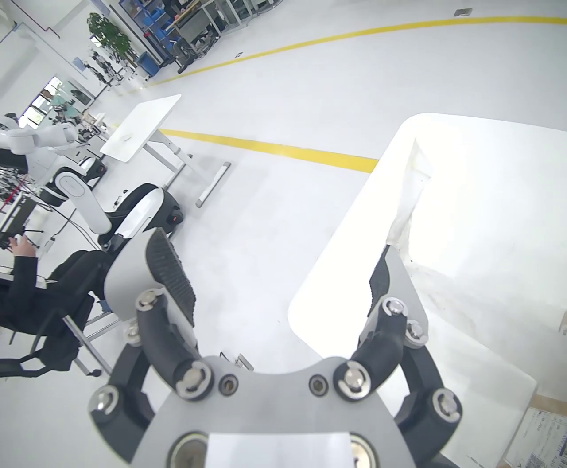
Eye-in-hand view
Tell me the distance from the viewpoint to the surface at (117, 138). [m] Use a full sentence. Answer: The surface at (117, 138) is at a depth of 1.69 m.
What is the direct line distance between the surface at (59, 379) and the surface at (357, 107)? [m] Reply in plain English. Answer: Straight-line distance, the surface at (59, 379) to the surface at (357, 107): 3.31 m.
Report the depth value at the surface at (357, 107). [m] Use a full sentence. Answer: The camera depth at the surface at (357, 107) is 1.47 m.
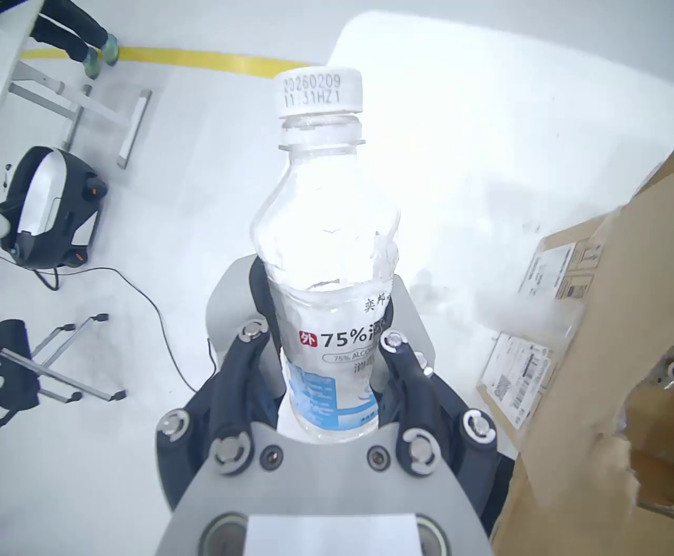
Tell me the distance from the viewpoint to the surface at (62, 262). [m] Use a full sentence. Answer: The surface at (62, 262) is at a depth of 1.42 m.
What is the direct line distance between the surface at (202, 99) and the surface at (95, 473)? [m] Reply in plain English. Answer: Straight-line distance, the surface at (202, 99) to the surface at (95, 473): 2.39 m.
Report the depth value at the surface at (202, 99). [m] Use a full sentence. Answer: The camera depth at the surface at (202, 99) is 1.31 m.
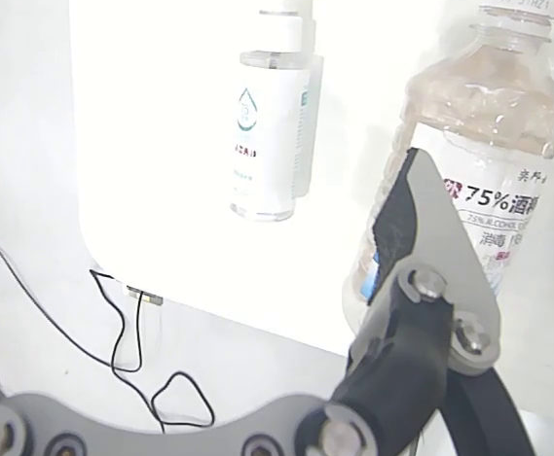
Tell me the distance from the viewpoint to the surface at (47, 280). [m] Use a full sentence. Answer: The surface at (47, 280) is at a depth of 1.28 m.
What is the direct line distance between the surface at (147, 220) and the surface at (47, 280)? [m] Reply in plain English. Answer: Straight-line distance, the surface at (147, 220) to the surface at (47, 280): 1.10 m.
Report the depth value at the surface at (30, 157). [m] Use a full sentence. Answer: The camera depth at the surface at (30, 157) is 1.13 m.
